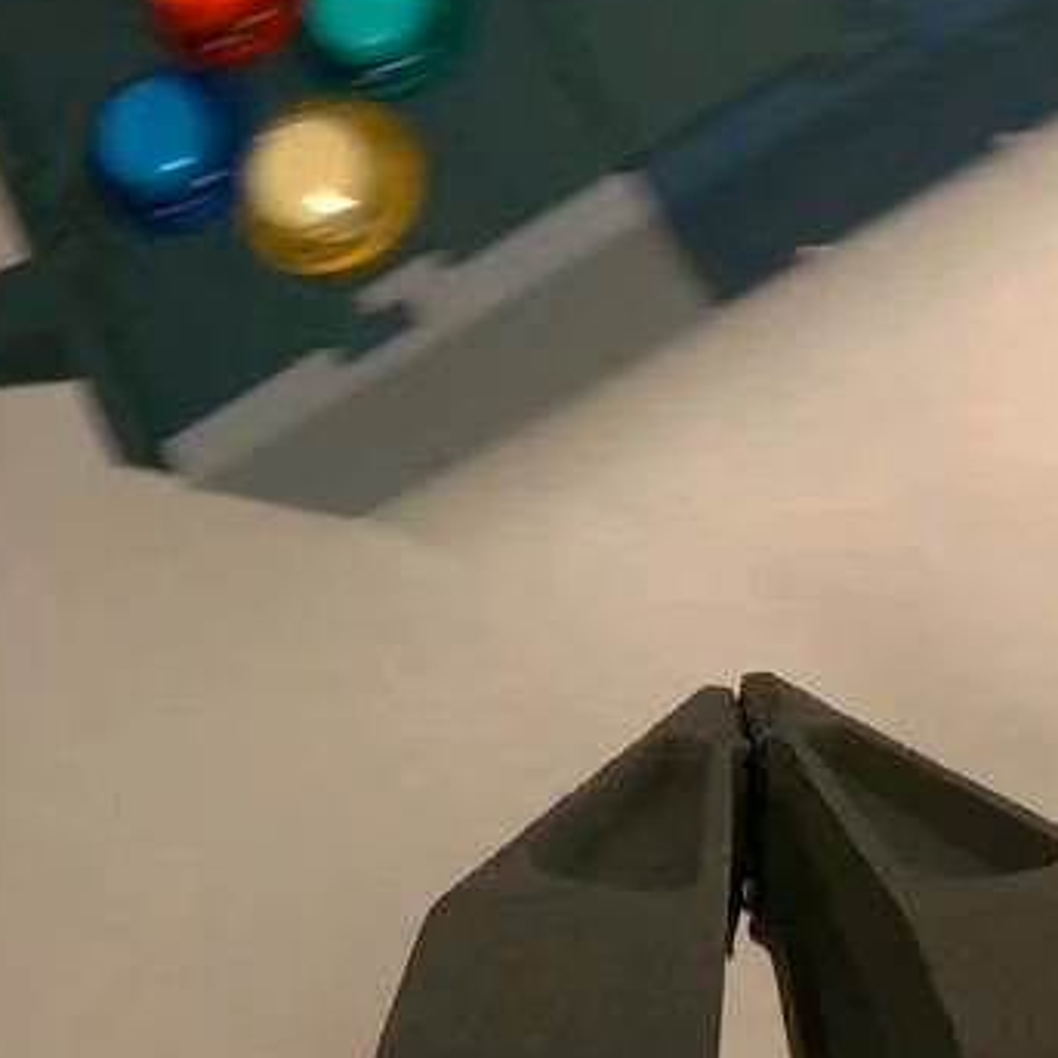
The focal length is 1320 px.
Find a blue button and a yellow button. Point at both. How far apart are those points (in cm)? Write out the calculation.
Blue button: at (168, 112), depth ~ 23.6 cm
Yellow button: at (331, 165), depth ~ 23.0 cm
Gap across the image ~ 3.3 cm
Depth gap = 23.6 - 23.0 = 0.6 cm
Distance = sqrt(gap across the image**2 + depth gap**2) = sqrt(3.3**2 + 0.6**2) = 3.4 cm
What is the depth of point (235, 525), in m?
0.326
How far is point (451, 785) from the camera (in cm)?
30.8
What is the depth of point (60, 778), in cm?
32.9
